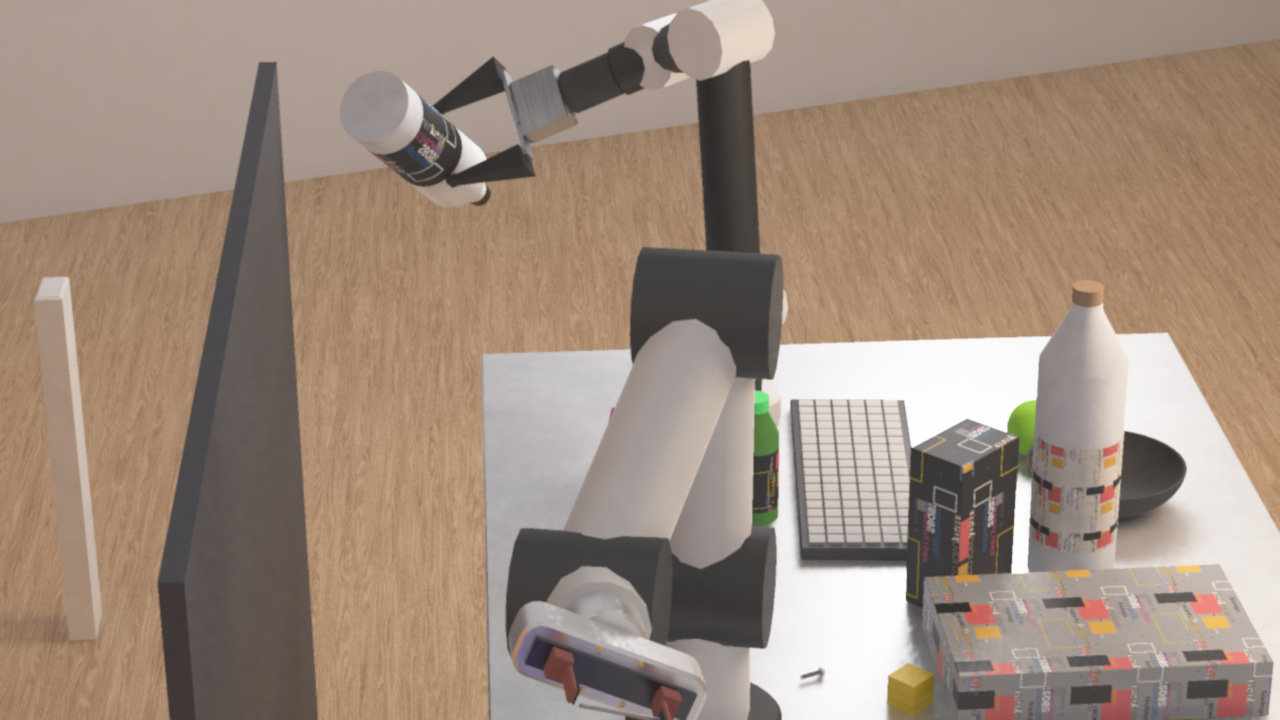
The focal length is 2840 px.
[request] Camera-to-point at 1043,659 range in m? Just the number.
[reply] 2.6
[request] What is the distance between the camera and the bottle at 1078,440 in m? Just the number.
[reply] 2.8
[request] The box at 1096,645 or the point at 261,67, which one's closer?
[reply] box at 1096,645
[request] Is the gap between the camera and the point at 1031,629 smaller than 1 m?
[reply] No.
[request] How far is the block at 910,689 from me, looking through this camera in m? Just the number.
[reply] 2.6
